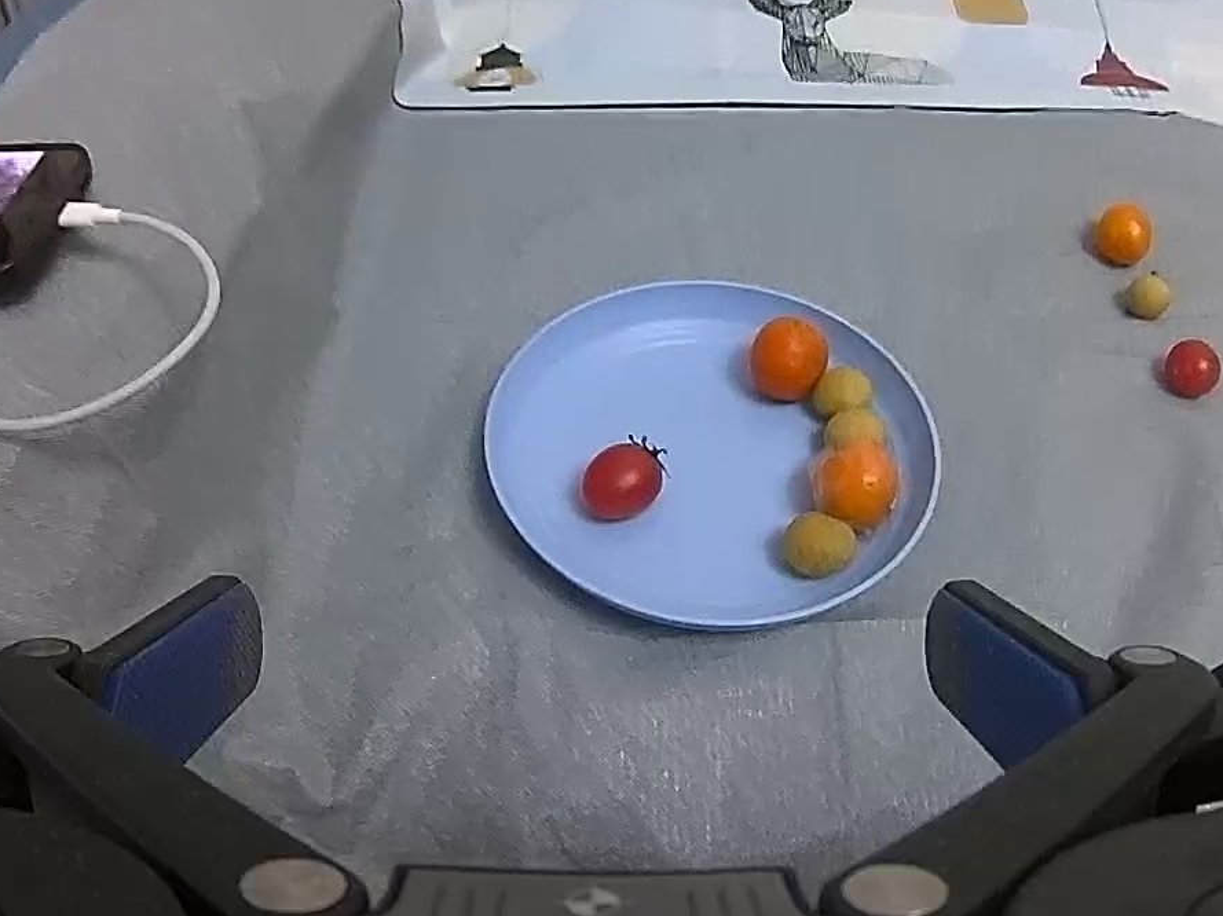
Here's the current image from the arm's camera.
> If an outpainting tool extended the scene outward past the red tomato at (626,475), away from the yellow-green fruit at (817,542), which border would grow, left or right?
left
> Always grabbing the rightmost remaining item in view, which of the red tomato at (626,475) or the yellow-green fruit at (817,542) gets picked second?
the red tomato
